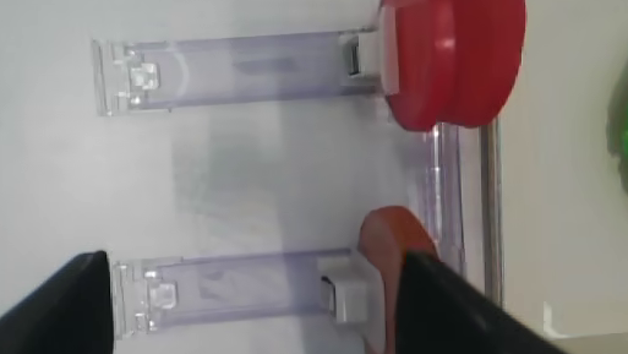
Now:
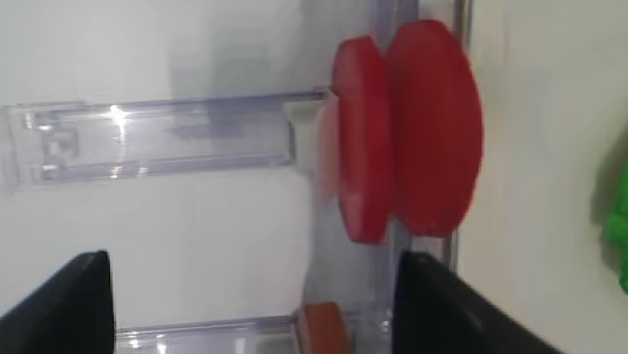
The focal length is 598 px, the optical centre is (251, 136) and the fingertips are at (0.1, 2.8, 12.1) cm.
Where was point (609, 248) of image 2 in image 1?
[624, 161]
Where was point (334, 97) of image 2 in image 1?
[391, 8]
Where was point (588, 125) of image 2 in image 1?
[600, 51]
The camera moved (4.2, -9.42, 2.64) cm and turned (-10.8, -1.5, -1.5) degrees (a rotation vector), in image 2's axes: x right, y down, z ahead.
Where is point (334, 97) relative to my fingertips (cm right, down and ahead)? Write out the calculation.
Same point in image 1: (391, 8)
Lens distortion: small
With the camera's turn undone = (391, 8) rotated by (10.8, 1.5, 1.5) degrees = (422, -113)
Parallax in y = -113 - 97 = -210 px
Pixels from centre = -113 - 136 = -249 px
Depth = (focal length * move down - pixels from centre * move ahead) / parallax = (598 * (-9.42) - (-249) * 2.64) / (-210) = (-5633.16 - (-657.36)) / (-210) = -4975.8 / (-210) = 23.7 cm
Right of the camera = (x - centre x) * depth / focal length = (334 - 251) * 23.7 / 598 = 3.3 cm
Down from the camera = (y - centre y) * depth / focal length = (97 - 136) * 23.7 / 598 = -1.5 cm
From the fingertips = (right, down, depth) - fingertips = (3.3, -1.5, 23.7) - (0.1, 2.8, 12.1) = (3.2, -4.3, 11.6) cm
Would the fingertips close on that exact spot? no
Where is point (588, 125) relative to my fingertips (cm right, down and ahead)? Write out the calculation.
Same point in image 1: (600, 51)
Lens distortion: small
With the camera's turn undone = (600, 51) rotated by (10.8, 1.5, 1.5) degrees = (642, -61)
Parallax in y = -61 - 125 = -186 px
Pixels from centre = -61 - 136 = -197 px
Depth = (focal length * move down - pixels from centre * move ahead) / parallax = (598 * (-9.42) - (-197) * 2.64) / (-186) = (-5633.16 - (-520.08)) / (-186) = -5113.08 / (-186) = 27.5 cm
Right of the camera ~ 15.3 cm
Down from the camera ~ -0.5 cm
From the fingertips = (right, down, depth) - fingertips = (15.3, -0.5, 27.5) - (0.1, 2.8, 12.1) = (15.2, -3.3, 15.4) cm
Would the fingertips close on that exact spot? no
